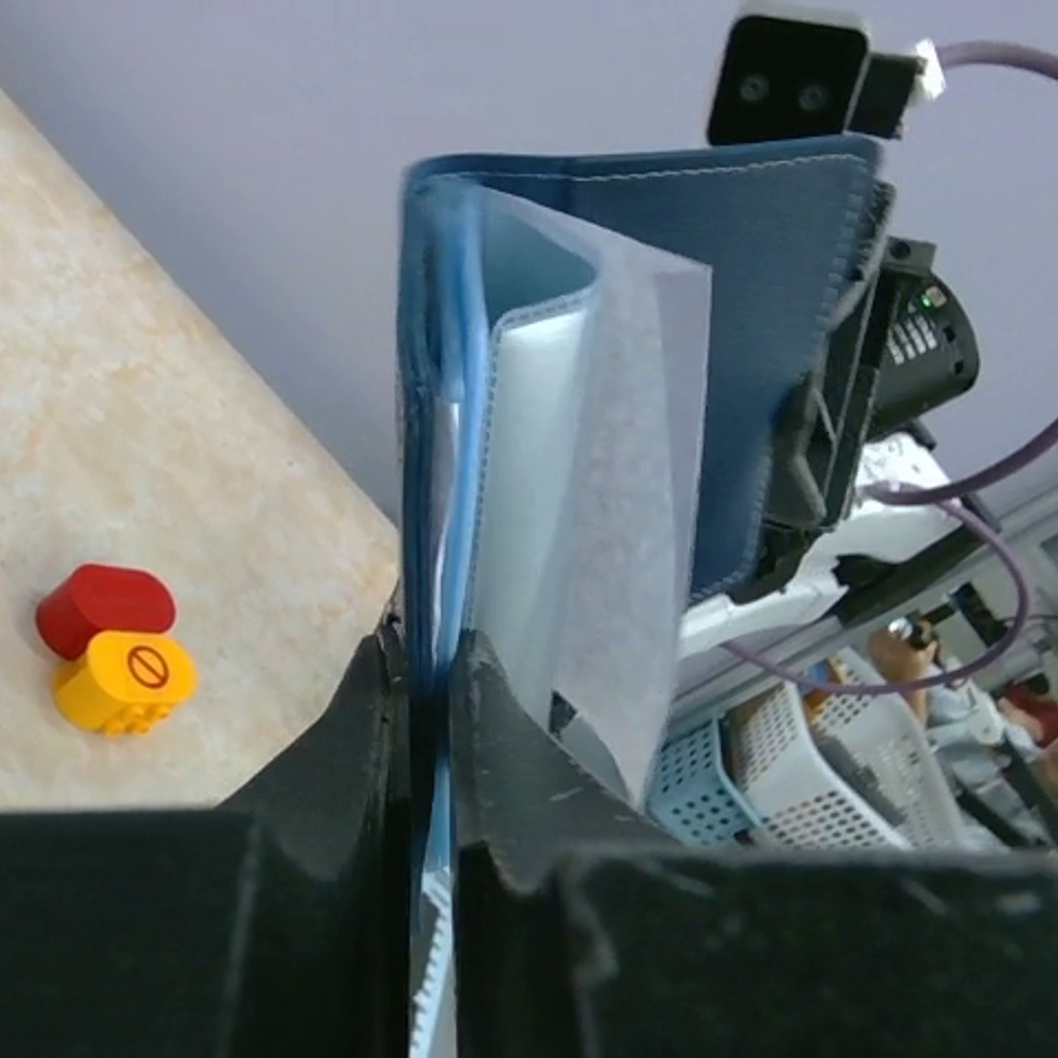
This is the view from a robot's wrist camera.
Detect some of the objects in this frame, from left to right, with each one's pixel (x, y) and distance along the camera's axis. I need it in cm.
1. red toy block: [98, 598]; 46.9 cm
2. yellow toy block: [122, 684]; 45.3 cm

